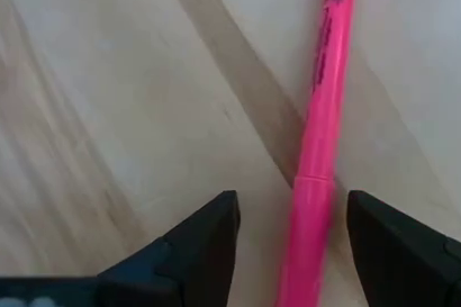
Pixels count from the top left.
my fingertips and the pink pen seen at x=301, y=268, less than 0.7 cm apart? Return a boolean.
false
